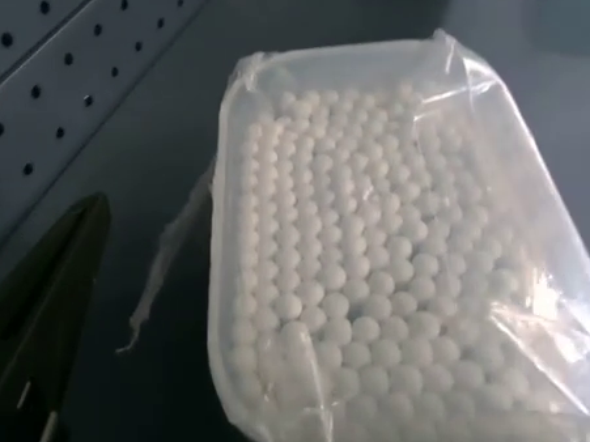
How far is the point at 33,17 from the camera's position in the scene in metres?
0.169

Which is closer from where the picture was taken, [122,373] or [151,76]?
[122,373]

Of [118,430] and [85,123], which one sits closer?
[118,430]

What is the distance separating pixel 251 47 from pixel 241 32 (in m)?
0.024

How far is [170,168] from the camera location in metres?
0.210

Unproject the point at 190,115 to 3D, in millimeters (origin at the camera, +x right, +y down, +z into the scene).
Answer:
(-58, -58, 232)

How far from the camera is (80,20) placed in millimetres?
194

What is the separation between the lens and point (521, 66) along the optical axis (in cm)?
22.9

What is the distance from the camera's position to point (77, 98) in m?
0.205

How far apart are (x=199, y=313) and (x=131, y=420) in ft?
0.146

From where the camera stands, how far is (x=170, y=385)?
15.1 centimetres

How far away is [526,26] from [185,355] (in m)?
0.244

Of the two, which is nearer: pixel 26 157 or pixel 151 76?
pixel 26 157

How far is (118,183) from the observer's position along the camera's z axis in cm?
20.5

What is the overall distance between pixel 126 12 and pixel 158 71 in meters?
0.040

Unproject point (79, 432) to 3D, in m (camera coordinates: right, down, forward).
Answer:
(-0.075, 0.074, 0.142)

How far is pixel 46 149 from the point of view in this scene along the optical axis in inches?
7.64

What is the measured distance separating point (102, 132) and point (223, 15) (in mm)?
134

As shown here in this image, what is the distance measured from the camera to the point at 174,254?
0.181m

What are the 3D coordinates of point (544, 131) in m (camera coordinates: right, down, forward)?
(0.106, -0.038, 0.199)

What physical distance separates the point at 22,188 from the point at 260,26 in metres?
0.184
